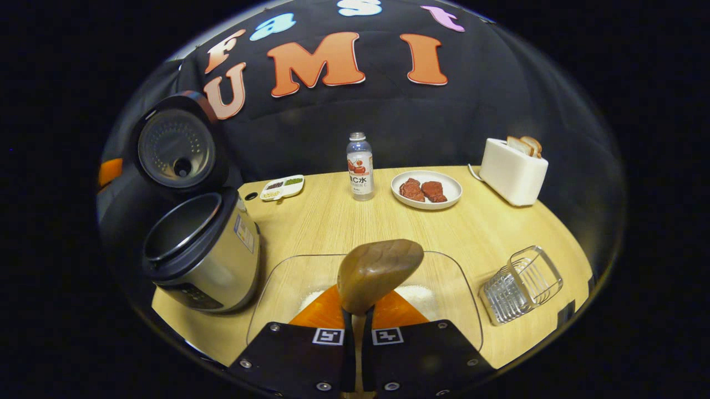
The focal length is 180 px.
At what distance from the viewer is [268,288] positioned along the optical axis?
0.250 metres

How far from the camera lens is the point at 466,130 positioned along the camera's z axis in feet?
1.872

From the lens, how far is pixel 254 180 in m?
0.780

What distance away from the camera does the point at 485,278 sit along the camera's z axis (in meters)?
0.216

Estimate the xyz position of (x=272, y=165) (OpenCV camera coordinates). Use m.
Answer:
(-0.377, -0.193, 0.722)

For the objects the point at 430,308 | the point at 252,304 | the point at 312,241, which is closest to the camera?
the point at 430,308

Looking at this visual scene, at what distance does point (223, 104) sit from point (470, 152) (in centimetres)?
113.5

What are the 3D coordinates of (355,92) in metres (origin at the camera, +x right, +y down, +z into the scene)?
(-0.001, -0.456, 0.525)

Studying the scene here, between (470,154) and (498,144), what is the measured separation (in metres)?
0.276

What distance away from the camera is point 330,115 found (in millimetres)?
585

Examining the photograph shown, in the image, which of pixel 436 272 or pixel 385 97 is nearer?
pixel 436 272

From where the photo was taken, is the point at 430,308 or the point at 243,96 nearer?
the point at 430,308

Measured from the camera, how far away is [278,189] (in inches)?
23.73

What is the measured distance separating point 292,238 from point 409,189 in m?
0.334

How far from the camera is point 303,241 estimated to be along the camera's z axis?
0.370m

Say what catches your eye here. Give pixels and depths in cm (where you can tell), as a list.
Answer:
- rice dish (443, 277): 24.3 cm
- spoon (377, 271)
- empty holder (521, 286)
- desk (332, 215): 44.3 cm

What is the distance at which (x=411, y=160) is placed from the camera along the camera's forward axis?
681 millimetres

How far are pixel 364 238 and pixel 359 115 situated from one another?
503 mm
